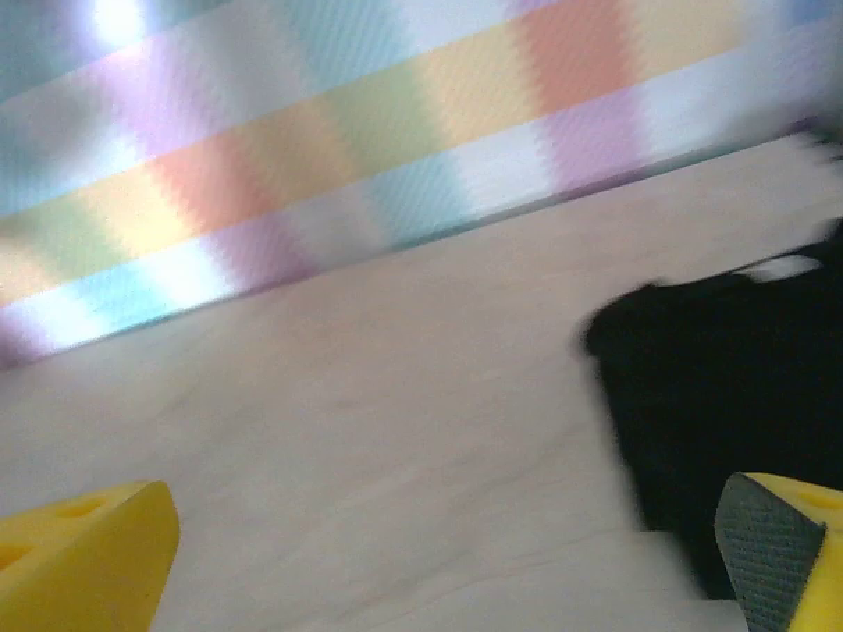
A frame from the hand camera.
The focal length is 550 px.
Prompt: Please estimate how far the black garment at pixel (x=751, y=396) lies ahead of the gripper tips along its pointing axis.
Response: About 15.4 centimetres

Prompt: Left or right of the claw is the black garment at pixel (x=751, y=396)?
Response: Right

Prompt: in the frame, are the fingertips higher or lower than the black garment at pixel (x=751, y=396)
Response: Lower

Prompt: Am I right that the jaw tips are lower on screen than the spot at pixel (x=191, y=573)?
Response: No

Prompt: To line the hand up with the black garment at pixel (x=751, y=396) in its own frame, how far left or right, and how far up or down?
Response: 15.4 centimetres to the right, 9.0 centimetres down

